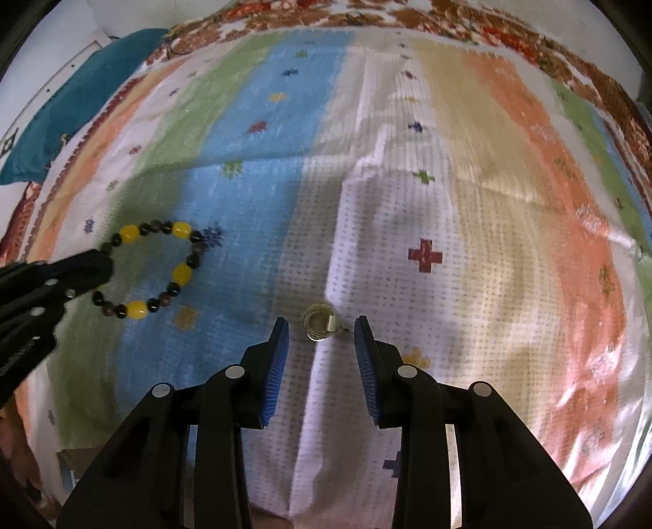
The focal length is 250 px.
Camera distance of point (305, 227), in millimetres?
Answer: 151 mm
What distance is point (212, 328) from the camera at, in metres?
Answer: 0.137 m
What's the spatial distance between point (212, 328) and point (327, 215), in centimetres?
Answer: 9.9 cm
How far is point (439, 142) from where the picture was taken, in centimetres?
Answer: 16.7 cm
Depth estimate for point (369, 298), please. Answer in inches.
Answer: 5.2 in
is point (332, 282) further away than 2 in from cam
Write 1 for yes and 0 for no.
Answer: 1
